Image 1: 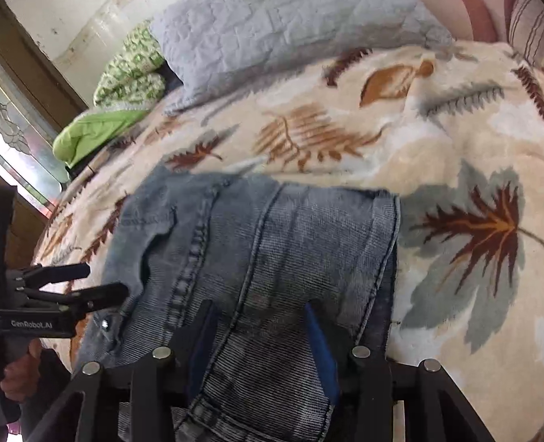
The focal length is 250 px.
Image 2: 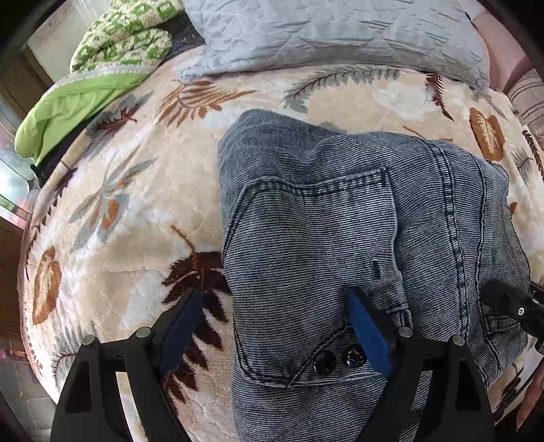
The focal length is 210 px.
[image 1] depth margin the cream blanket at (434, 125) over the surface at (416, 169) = 2 in
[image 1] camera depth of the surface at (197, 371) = 3 in
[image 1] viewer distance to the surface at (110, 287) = 6 in
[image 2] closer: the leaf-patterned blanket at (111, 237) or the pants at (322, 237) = The pants
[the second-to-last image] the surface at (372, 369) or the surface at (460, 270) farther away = The surface at (460, 270)
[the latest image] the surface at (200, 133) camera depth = 8 in
